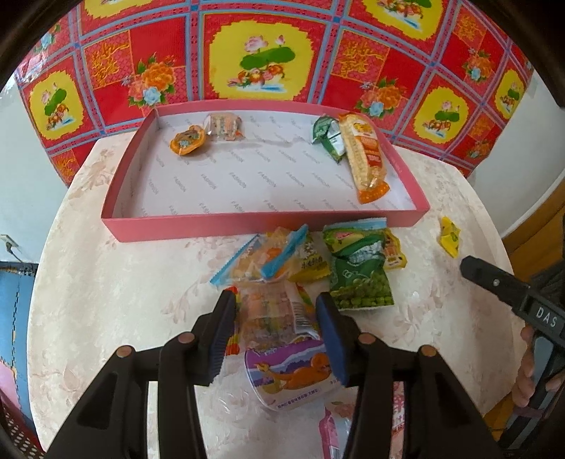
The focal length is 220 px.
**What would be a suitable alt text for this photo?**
A black robot gripper reaches over small snack packets on a pale table, next to a shallow box with a few more packets inside.

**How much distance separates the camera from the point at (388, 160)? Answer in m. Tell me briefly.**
Along the camera's viewing axis, the point at (388, 160) is 0.218 metres out.

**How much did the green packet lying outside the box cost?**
The photo can't tell us its price.

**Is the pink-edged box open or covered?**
It is open, with its inside showing.

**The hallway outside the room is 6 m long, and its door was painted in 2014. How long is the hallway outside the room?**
6 m

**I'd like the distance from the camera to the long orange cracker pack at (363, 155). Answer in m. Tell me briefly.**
Along the camera's viewing axis, the long orange cracker pack at (363, 155) is 0.186 metres out.

